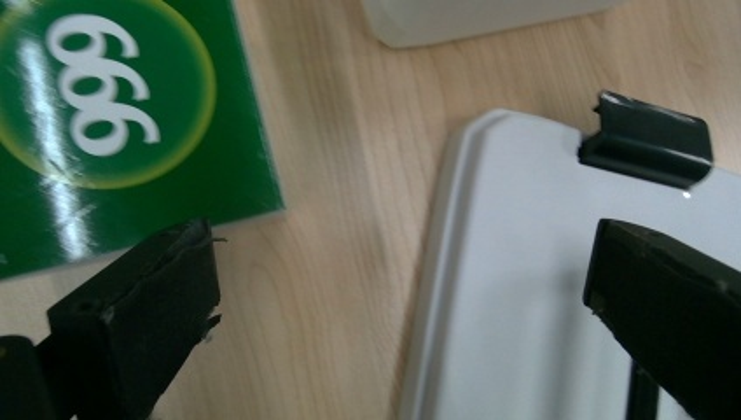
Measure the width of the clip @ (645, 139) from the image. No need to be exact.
It measures about 3 cm.
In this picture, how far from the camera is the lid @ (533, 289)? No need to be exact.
It's about 17 cm away.
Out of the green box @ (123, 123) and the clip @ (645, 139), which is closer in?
Going with the green box.
